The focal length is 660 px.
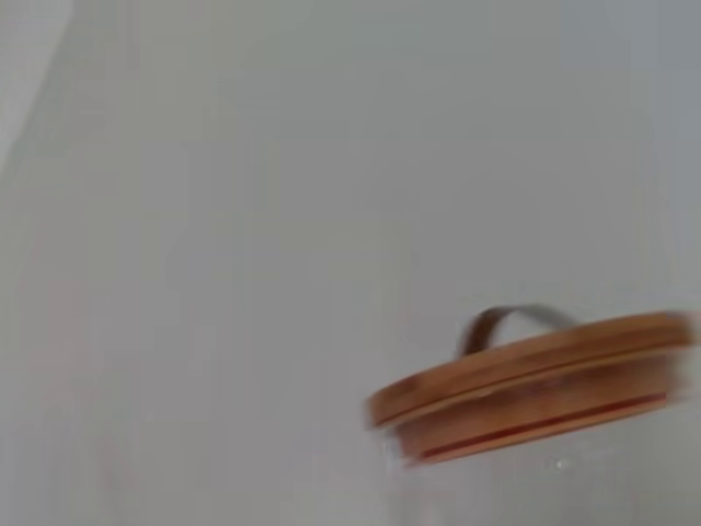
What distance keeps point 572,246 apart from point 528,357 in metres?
0.119

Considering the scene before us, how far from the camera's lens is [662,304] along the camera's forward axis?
0.333 metres

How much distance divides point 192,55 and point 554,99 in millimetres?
364

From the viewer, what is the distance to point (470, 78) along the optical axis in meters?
0.377

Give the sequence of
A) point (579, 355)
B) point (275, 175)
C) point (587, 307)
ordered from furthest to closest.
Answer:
point (275, 175), point (587, 307), point (579, 355)

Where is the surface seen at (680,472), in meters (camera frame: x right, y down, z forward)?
(0.147, 0.095, 0.305)

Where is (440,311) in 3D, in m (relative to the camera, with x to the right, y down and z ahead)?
(0.052, 0.030, 0.418)

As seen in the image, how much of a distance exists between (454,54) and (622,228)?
138 mm

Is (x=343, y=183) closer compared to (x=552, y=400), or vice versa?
(x=552, y=400)

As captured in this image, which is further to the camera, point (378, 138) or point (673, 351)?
point (378, 138)

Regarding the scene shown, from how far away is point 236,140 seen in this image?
53.5 cm

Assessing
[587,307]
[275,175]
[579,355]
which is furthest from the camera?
[275,175]

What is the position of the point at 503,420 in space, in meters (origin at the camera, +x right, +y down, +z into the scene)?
(0.058, 0.062, 0.265)

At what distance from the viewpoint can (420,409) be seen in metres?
0.287

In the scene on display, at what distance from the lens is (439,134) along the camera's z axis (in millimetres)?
391

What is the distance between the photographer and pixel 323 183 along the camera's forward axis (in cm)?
45.9

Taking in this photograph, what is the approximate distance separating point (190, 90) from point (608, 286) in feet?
1.325

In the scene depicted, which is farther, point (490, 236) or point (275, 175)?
point (275, 175)

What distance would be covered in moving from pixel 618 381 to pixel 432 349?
6.88 inches

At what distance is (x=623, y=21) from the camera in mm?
319

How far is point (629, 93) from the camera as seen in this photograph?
0.322 metres

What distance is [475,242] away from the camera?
15.39 inches
